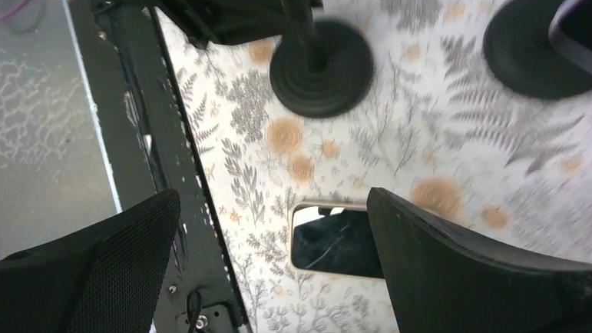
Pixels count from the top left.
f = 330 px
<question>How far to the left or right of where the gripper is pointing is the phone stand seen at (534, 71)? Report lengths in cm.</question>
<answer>From here, 23.6 cm to the right.</answer>
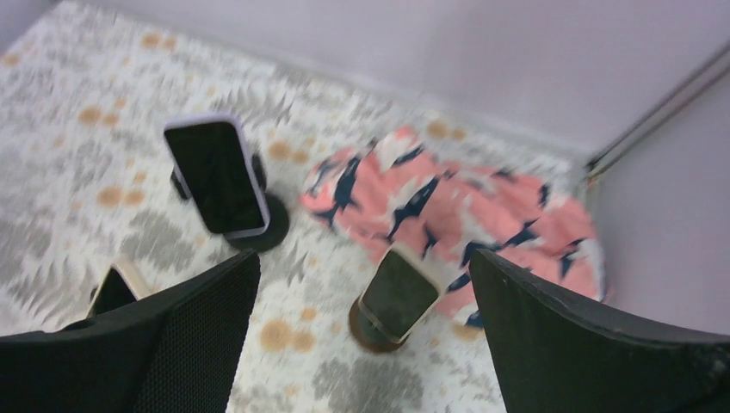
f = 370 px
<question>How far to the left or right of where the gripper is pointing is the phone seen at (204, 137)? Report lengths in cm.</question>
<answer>From here, 15.8 cm to the left.</answer>
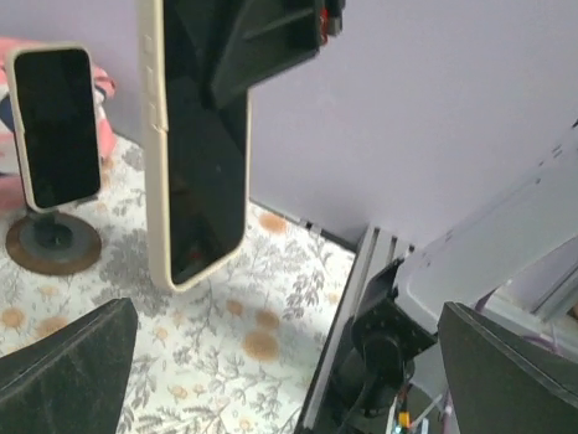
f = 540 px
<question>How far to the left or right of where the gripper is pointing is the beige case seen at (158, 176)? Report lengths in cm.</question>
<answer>From here, 5.9 cm to the left.</answer>
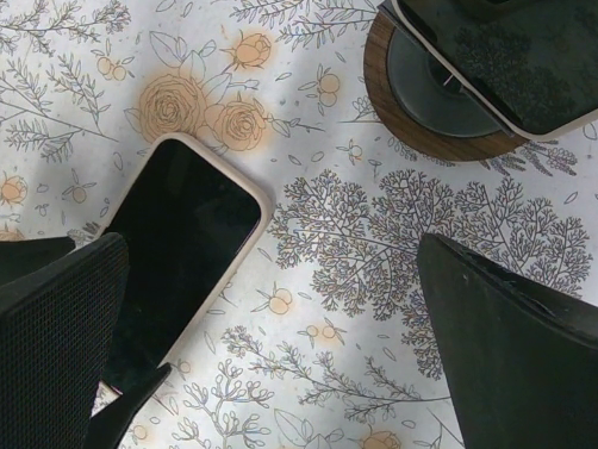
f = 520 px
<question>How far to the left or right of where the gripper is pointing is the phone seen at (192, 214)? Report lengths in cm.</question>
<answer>From here, 4.4 cm to the left.</answer>
